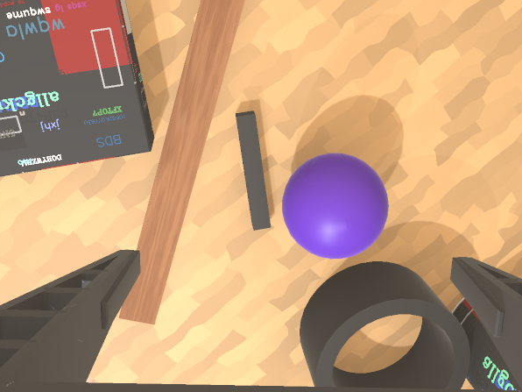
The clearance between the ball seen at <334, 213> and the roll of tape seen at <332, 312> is 0.028 metres.
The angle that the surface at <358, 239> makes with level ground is 23 deg.
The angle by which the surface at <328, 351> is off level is 1 deg.
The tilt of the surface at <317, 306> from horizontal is 90 deg.
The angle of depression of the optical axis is 69 deg.
